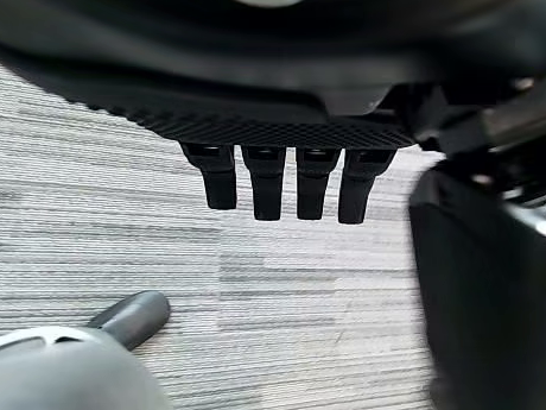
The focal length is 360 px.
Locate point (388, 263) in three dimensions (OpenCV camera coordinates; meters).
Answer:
(0.243, 0.122, 0.733)

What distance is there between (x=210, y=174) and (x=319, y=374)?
0.614 meters

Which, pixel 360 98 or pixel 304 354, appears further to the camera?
pixel 304 354

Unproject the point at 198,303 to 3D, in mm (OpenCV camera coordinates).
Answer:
(-124, 166, 616)

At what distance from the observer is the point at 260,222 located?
66.7 centimetres

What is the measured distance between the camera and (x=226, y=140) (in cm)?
9.6

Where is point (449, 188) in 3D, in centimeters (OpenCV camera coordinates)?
(3.9, -0.4, 7.6)

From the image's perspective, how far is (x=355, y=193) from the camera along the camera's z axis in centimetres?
16.2

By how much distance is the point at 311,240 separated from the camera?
690 mm

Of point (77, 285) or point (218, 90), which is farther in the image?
point (77, 285)

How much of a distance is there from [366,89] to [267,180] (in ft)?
0.308

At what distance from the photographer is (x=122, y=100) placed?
68 mm

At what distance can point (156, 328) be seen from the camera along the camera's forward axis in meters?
0.569

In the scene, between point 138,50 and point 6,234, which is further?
point 6,234

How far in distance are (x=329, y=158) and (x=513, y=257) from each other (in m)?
0.078

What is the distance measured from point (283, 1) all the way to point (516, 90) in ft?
0.141

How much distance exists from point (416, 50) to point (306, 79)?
0.058 ft

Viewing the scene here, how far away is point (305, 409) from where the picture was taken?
2.100 ft

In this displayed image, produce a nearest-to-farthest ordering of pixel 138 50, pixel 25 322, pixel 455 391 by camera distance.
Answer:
pixel 138 50 < pixel 455 391 < pixel 25 322

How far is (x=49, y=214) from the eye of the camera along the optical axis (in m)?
0.581

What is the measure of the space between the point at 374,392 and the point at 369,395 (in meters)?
0.011

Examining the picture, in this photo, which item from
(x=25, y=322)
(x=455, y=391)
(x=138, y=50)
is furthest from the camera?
(x=25, y=322)

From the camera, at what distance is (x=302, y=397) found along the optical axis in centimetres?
64.2
